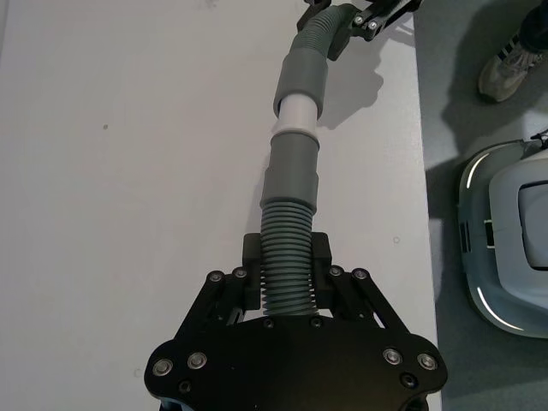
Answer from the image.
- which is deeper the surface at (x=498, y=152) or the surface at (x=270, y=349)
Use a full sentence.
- Of the two, the surface at (x=498, y=152) and the surface at (x=270, y=349), the farther is the surface at (x=498, y=152).
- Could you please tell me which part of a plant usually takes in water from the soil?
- The roots
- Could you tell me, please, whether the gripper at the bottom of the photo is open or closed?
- It looks closed around the hose
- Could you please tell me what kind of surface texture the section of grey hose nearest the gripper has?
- Ribbed, with raised rings
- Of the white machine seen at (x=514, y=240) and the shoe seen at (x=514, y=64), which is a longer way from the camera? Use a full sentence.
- In this photo, of the white machine seen at (x=514, y=240) and the shoe seen at (x=514, y=64), the more distant one is the shoe.
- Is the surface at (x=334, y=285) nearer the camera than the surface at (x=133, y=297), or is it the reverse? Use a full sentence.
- Between the surface at (x=334, y=285) and the surface at (x=133, y=297), the one closer to the camera is the surface at (x=334, y=285).
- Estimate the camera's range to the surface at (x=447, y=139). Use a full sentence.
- The camera sees the surface at (x=447, y=139) at a depth of 36.2 in.
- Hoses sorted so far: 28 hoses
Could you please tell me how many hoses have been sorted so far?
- 28 hoses
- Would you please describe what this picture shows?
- A black gripper is at the end of a grey hose with a white section, lying over a pale tabletop, with a shoe and a grey and white machine on the floor to the right.
